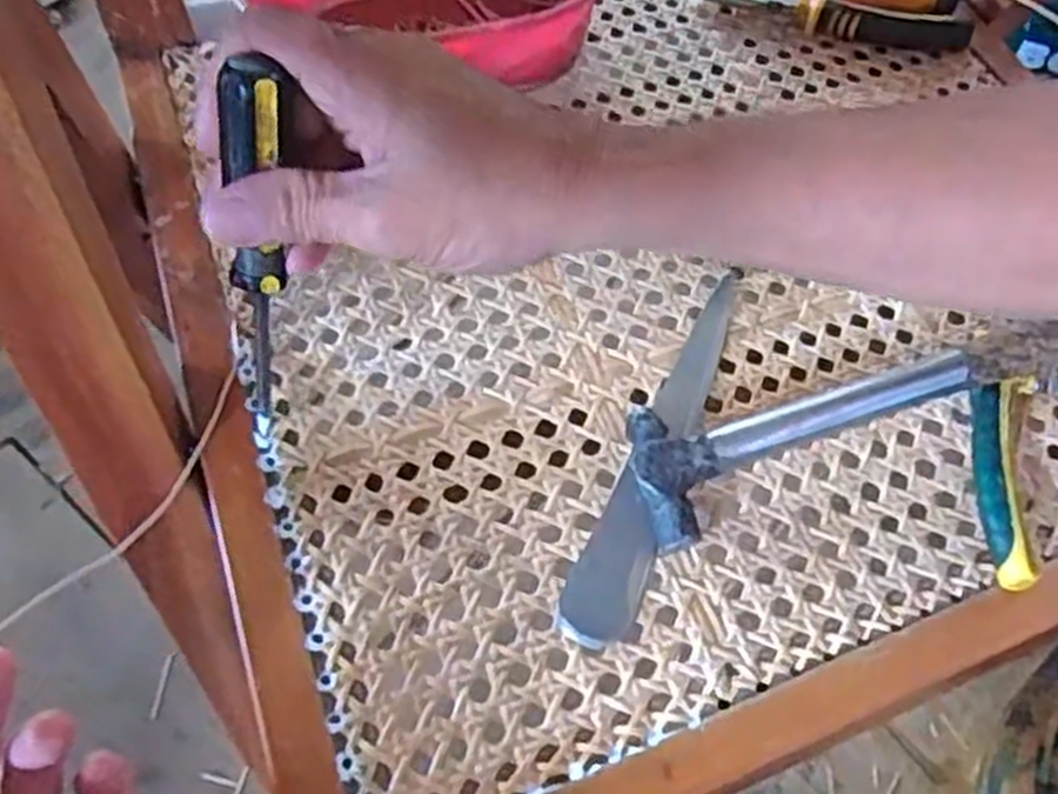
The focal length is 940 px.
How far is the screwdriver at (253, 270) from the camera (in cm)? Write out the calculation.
Opposite edges: (270, 57), (258, 425)
True span across the line of sight ≈ 13.6 cm
Apparent span = sqrt((270 - 258)^2 + (425 - 57)^2) = 368 px
Depth = focal length * true span / apparent span = 940 * 13.6 / 368 = 34.7 cm
